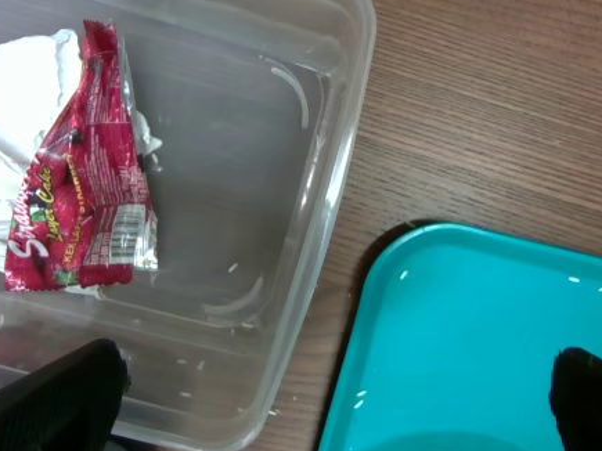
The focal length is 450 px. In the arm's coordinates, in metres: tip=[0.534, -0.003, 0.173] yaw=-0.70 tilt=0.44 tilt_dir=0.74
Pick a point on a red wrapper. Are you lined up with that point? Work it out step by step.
Red wrapper: at (83, 219)
Spot straight below the gripper: (319, 255)
Gap right in the picture ≈ -0.119 m
Gap up in the picture ≈ 0.023 m
Picture right, in the arm's axes = (cos(yaw), sin(yaw)) = (cos(-0.70), sin(-0.70)) = (0.765, -0.644)
Picture up, in the arm's axes = (-sin(yaw), cos(yaw)) = (0.644, 0.765)
Move = gap right * picture right + gap up * picture up = -0.119 * (0.765, -0.644) + 0.023 * (0.644, 0.765) = (-0.076, 0.094) m
Goal = tip + move = (0.534, -0.003) + (-0.076, 0.094) = (0.458, 0.091) m
Length of the move = sqrt((-0.076)^2 + 0.094^2) = 0.121 m
Lined up (within 0.02 m)? 0.121 >= 0.02, so no
